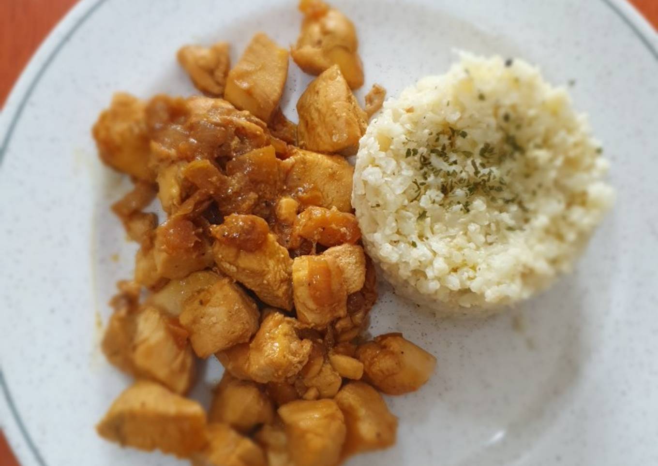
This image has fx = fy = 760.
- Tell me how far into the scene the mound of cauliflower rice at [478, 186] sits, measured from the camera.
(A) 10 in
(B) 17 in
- (A)
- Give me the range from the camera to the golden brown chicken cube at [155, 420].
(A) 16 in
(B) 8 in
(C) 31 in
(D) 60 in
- (B)
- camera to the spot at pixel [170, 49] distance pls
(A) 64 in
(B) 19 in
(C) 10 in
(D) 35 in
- (C)
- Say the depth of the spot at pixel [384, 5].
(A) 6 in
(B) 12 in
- (B)
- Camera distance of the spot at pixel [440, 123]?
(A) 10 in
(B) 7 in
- (A)
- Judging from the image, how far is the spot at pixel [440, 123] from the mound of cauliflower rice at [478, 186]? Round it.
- 1 in
